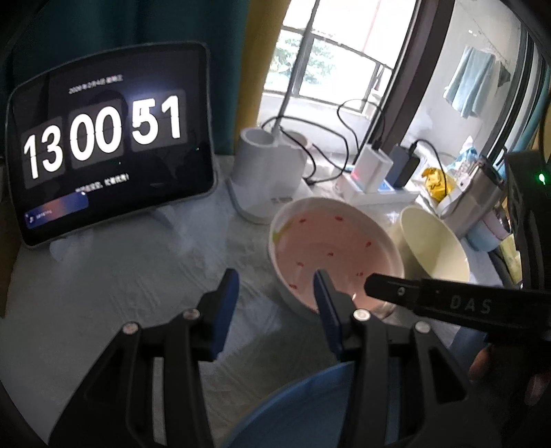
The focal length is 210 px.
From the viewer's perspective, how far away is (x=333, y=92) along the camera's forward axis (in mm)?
1730

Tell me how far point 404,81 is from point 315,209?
0.417 meters

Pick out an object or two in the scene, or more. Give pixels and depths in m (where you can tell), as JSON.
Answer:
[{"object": "pale yellow bowl", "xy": [430, 241], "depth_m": 0.224}, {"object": "tablet clock", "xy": [103, 155], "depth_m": 0.144}, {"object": "blue plate", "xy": [310, 410]}, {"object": "steel flask", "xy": [479, 193]}, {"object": "pink strawberry-pattern bowl", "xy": [331, 248], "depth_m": 0.210}]

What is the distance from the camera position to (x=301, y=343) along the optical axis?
0.152m

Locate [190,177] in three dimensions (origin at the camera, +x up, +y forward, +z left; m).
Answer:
(0.046, 0.205, 0.087)

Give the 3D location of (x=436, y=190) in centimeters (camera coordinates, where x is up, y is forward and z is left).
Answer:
(6.1, 32.1, -31.9)

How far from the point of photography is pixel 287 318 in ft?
0.539

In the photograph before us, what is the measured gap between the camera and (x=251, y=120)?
262mm

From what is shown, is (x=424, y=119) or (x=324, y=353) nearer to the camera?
(x=324, y=353)

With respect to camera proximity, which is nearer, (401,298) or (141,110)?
(401,298)

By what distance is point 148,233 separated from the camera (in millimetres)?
182

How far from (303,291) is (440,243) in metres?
0.199

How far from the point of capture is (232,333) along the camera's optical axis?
0.476 feet

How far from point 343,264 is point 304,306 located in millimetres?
102

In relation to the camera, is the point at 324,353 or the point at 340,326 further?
the point at 324,353

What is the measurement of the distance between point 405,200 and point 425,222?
131mm

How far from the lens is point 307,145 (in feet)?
0.797

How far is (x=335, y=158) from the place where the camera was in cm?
33.3
